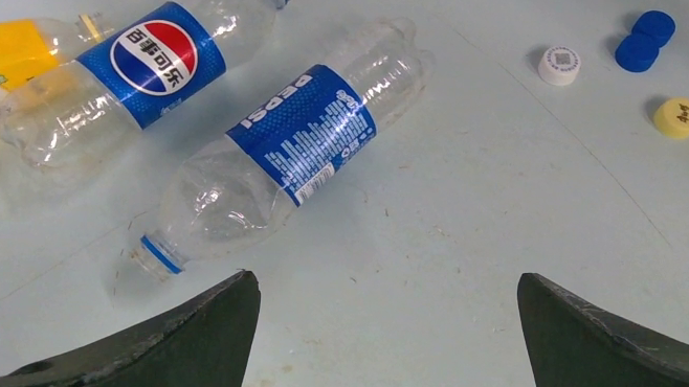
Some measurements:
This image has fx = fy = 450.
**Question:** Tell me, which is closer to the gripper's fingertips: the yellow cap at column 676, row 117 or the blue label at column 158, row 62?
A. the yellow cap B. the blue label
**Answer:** B.

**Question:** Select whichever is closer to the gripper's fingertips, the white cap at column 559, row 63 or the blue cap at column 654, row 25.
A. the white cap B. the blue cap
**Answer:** A.

